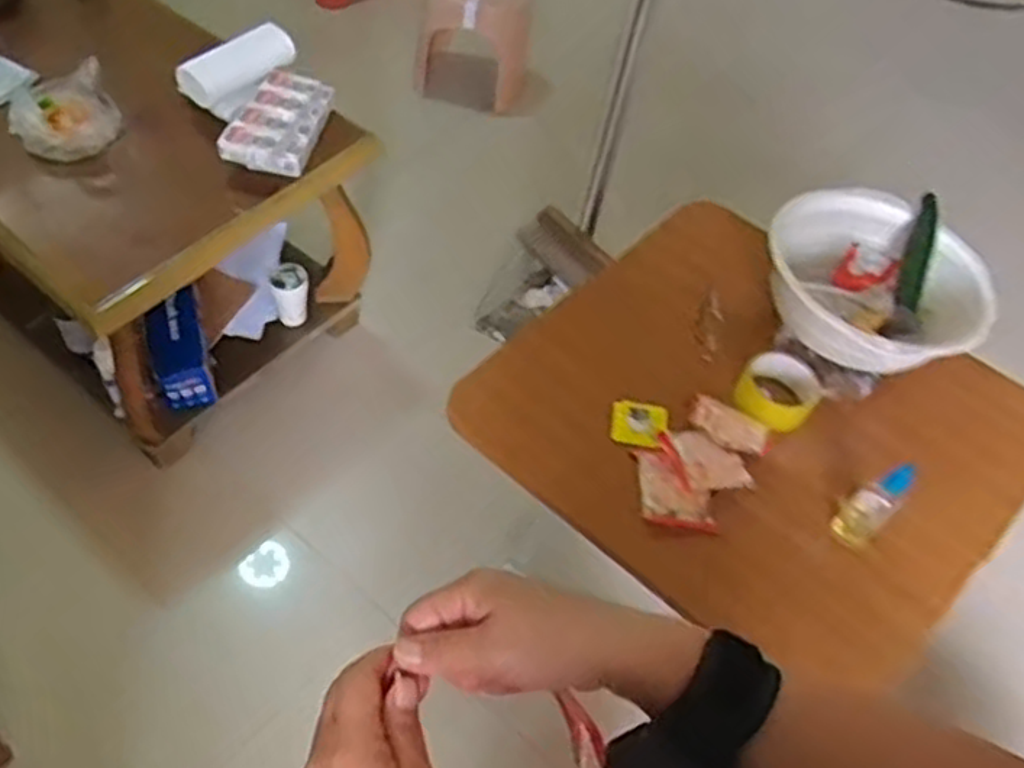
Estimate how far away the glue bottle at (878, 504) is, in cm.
96.0
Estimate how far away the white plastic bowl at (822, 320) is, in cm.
112.2
